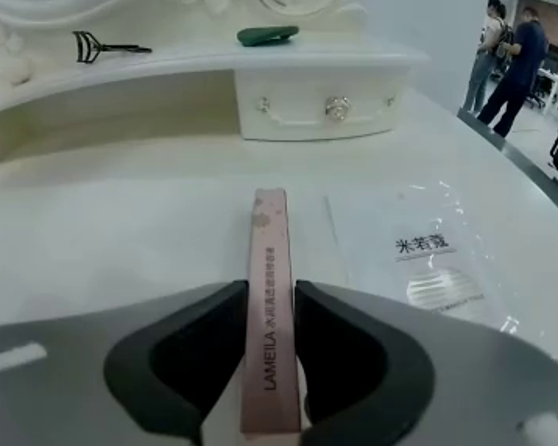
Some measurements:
How much farther the point at (169, 139) is than the point at (474, 250) from the camera: 9 centimetres.
The depth of the point at (156, 236) is 15 centimetres.
The point at (393, 176) sits 19 centimetres from the camera.
From the viewpoint of this photo, the point at (170, 152) is 22 centimetres away.
Of the point at (240, 189) and the point at (278, 248), the camera is farther from the point at (240, 189).
